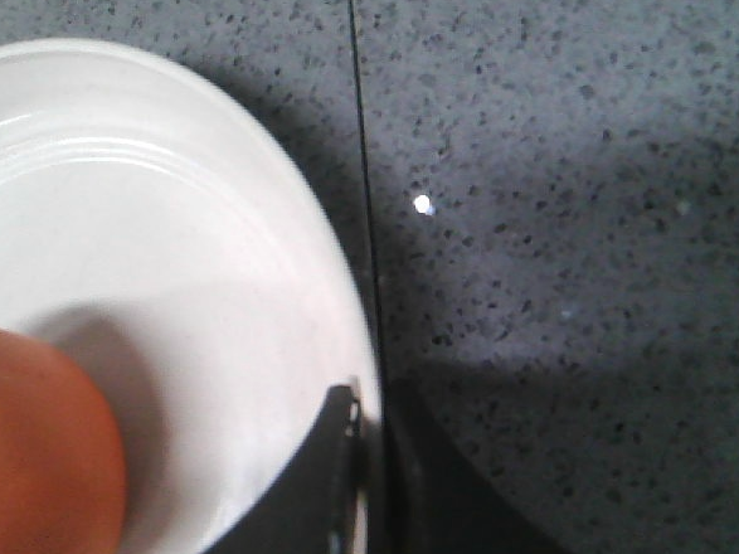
If I'm looking through this camera, how far away is point (222, 124)? I need it in m.
Answer:
0.145
Measure how far point (426, 212) and point (295, 477) are from each other. I need it in m.
Answer:
0.077
How far from the camera would you say point (426, 212) is? I need it in m.
Answer:
0.143
point (665, 112) or point (450, 456) nearer to camera
Answer:
point (450, 456)
I want to know how far point (295, 477) is from the camera. I need it in m.
Answer:
0.083
Distance, point (450, 456) to point (665, 112)? I need it in m.
Answer:
0.091
